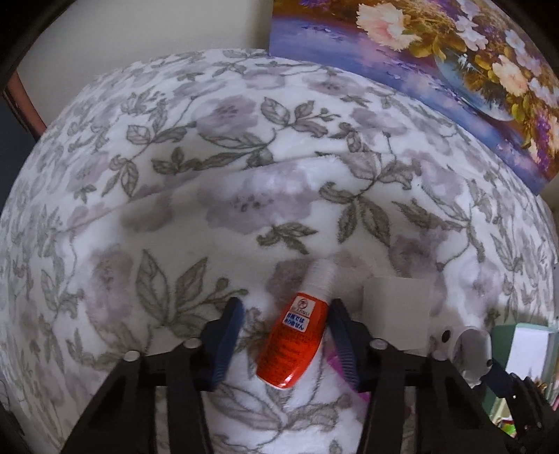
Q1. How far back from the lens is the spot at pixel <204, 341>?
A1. 7.8 cm.

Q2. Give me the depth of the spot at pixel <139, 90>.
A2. 19.2 cm.

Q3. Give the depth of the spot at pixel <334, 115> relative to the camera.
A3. 17.6 cm.

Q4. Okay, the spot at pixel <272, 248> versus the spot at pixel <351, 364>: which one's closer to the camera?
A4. The spot at pixel <351, 364>.

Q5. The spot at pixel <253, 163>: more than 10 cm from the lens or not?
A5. Yes.

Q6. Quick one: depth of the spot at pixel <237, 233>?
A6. 13.5 cm.

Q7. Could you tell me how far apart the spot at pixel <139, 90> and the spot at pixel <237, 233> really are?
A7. 27.8 cm.

